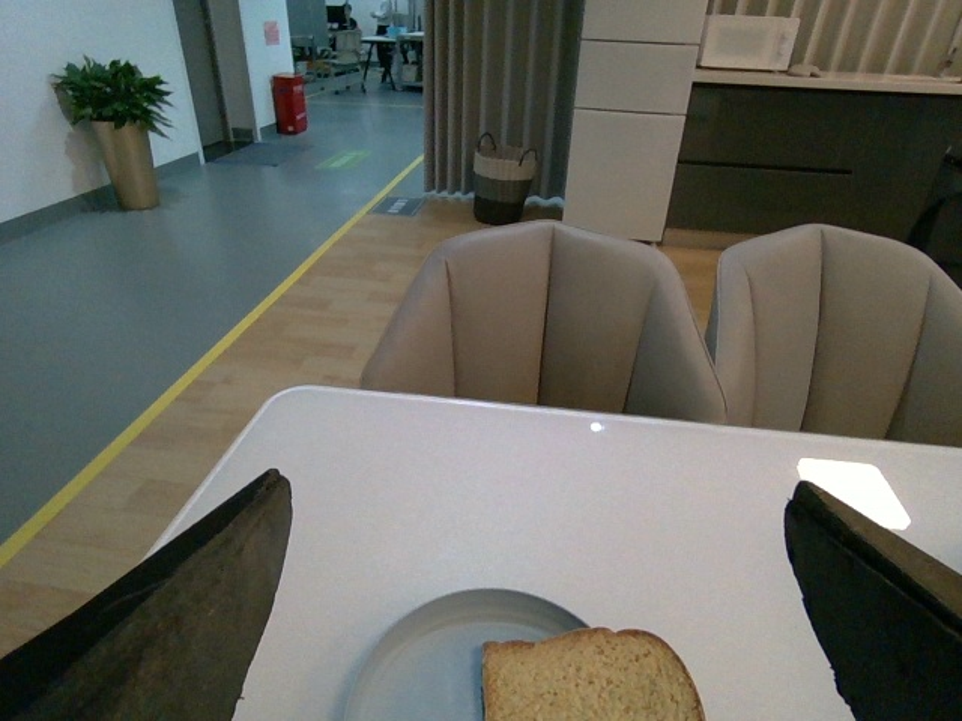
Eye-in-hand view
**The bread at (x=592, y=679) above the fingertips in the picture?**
no

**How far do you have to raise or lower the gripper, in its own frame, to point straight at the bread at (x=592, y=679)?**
32.1 cm down

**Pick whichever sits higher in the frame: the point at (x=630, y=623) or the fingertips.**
the fingertips

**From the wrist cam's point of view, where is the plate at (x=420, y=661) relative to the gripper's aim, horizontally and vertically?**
5.4 cm to the left; 35.1 cm down

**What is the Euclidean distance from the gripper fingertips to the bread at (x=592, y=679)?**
37.0 cm

